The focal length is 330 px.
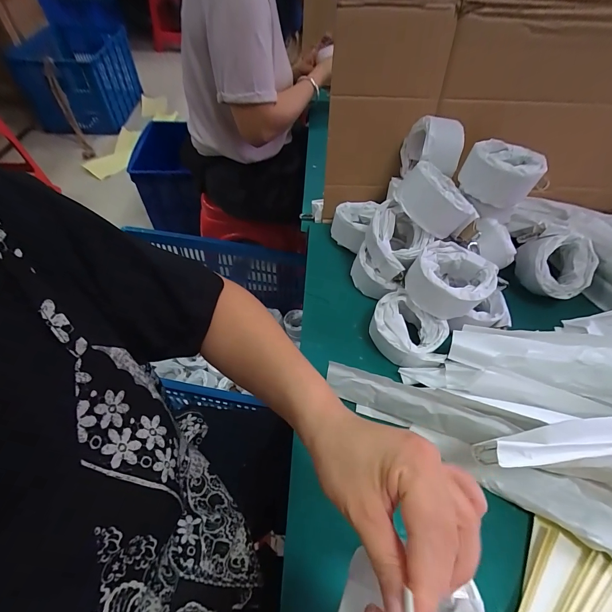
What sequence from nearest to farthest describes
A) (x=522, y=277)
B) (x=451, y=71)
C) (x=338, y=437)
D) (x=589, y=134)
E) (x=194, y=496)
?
(x=338, y=437) < (x=194, y=496) < (x=451, y=71) < (x=522, y=277) < (x=589, y=134)

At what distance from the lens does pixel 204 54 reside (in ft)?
2.507

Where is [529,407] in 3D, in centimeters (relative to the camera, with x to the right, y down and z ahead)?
(23.5, 10.6, 35.0)

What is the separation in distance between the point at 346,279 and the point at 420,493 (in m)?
0.411

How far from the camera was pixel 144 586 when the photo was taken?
8.40 inches

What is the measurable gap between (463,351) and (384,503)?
256 millimetres

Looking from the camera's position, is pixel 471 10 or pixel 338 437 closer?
pixel 338 437

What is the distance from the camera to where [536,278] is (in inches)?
19.46

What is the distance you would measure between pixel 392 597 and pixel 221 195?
40.21 inches

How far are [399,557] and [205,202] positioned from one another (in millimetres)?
1103

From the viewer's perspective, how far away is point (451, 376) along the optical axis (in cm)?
40.6

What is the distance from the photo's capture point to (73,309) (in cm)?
19.0

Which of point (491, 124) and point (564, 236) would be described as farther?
point (491, 124)

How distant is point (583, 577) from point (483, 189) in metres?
0.445

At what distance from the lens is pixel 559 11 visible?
1.449 ft

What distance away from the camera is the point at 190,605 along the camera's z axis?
32.7cm

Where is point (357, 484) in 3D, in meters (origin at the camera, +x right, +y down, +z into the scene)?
(0.030, 0.102, 0.190)

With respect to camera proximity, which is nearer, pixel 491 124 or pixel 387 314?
pixel 387 314

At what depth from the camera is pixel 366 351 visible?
0.465 m

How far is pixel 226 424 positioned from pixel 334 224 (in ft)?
1.237

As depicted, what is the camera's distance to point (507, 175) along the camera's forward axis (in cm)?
43.1

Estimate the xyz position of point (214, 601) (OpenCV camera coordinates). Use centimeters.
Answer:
(-9.4, 30.4, 34.4)

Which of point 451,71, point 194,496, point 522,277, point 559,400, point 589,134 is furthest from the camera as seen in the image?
point 589,134
